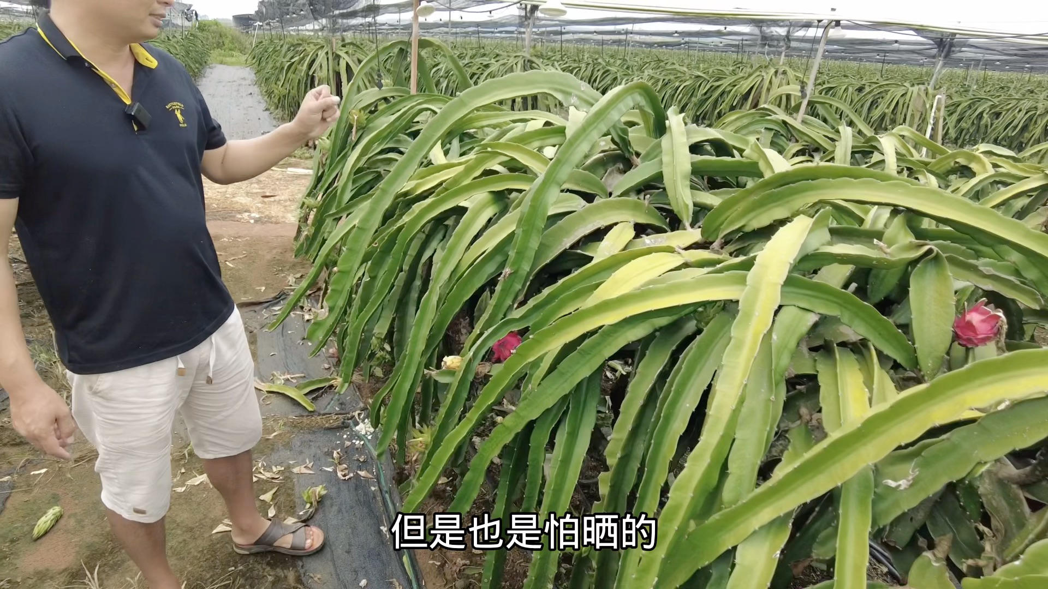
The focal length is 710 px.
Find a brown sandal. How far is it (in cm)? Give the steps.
Position in the image: (275, 535)
Opposite edges: (233, 545), (325, 538)
Size in the image = sqrt((325 - 233)^2 + (545 - 538)^2) = 92 px
Actual size ≈ 27.8 cm
Depth = focal length * actual size / size in the image = 710 * 27.8 / 92 = 214.5 cm
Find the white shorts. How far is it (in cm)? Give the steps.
Position in the image: (152, 412)
Opposite edges: (95, 470), (250, 355)
Size in the image = sqrt((250 - 95)^2 + (470 - 355)^2) = 193 px
Actual size ≈ 47.1 cm
Depth = focal length * actual size / size in the image = 710 * 47.1 / 193 = 173.3 cm
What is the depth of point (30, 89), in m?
1.43
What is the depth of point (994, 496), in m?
1.02
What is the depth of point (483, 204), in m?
1.59
